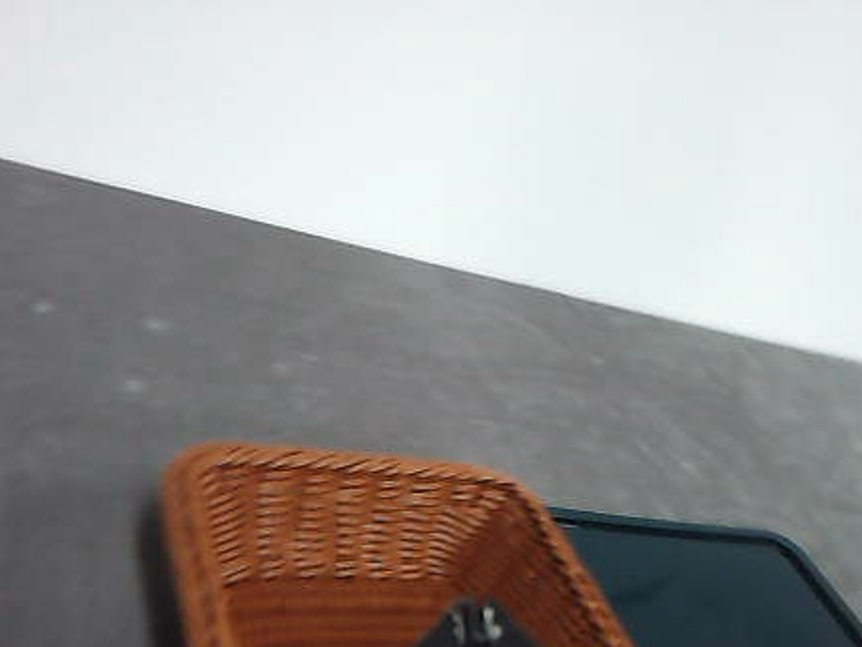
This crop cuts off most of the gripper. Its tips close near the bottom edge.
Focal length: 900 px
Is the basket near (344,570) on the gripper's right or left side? left
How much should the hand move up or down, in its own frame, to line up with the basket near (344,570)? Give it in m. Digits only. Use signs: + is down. 0.144
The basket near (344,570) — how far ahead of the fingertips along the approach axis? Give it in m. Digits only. 0.288
